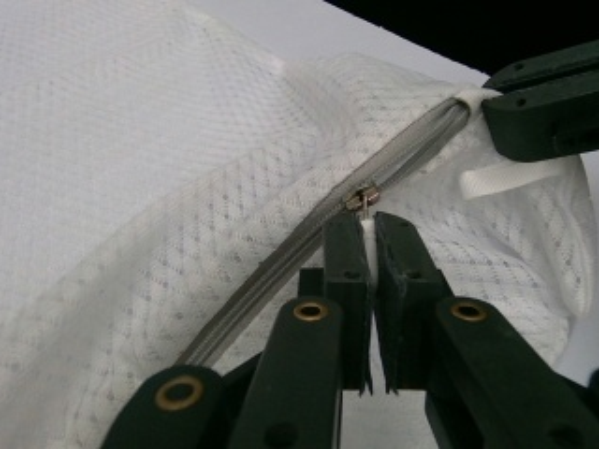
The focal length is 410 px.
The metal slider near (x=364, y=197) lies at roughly 10.7 centimetres from the camera.
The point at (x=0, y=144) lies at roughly 19.3 centimetres from the camera.
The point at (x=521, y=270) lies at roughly 14.3 centimetres from the camera.
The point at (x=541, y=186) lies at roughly 13.5 centimetres from the camera.
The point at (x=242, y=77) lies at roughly 24.0 centimetres from the camera.
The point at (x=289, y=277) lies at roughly 11.4 centimetres from the camera.
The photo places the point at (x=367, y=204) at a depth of 10.8 centimetres.
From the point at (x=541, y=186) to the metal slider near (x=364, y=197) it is 7.3 centimetres.
